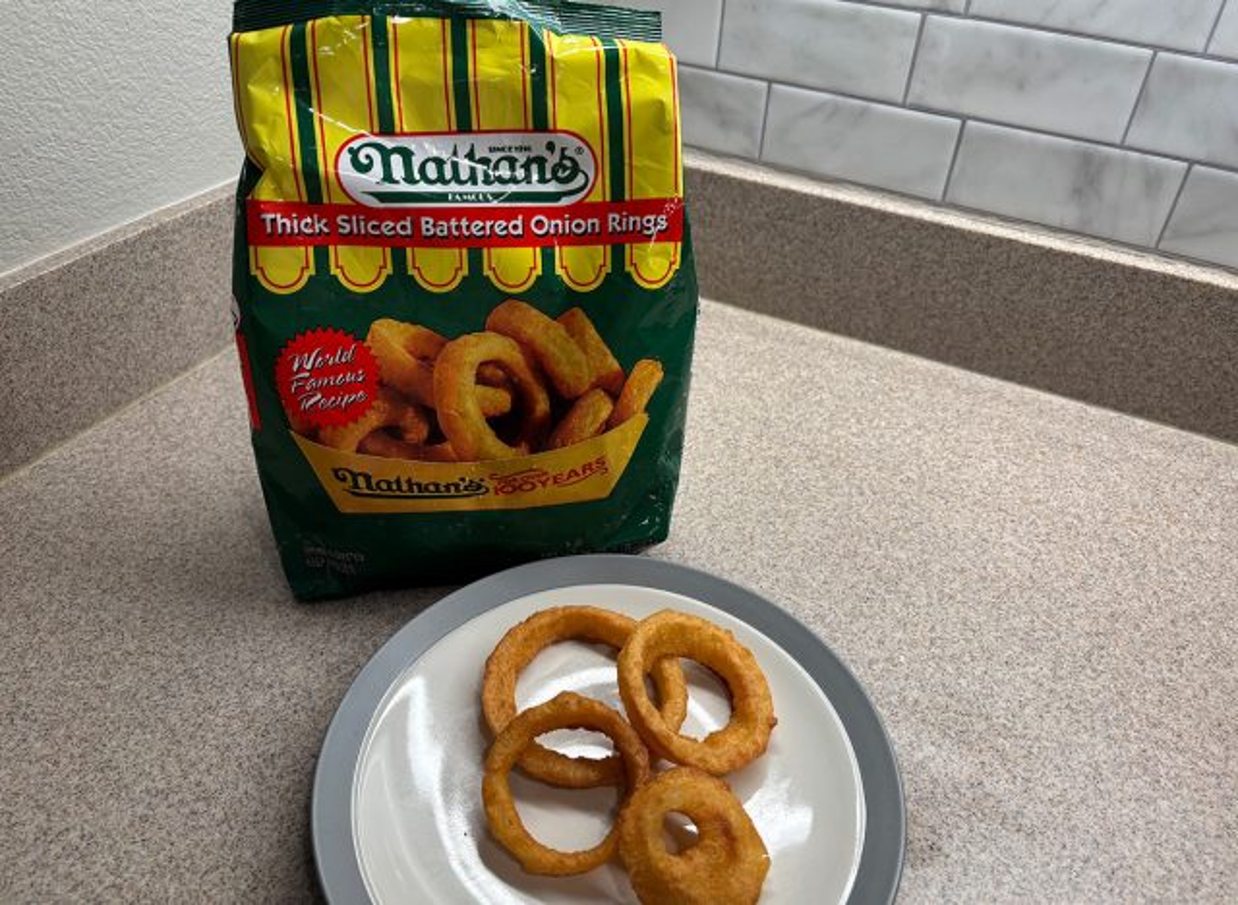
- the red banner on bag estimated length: 19.7 centimetres
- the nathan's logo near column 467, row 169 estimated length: 11.8 centimetres
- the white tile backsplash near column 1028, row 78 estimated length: 13.1 centimetres
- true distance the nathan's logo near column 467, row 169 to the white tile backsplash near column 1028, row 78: 37.1 centimetres
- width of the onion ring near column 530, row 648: 8.3 centimetres
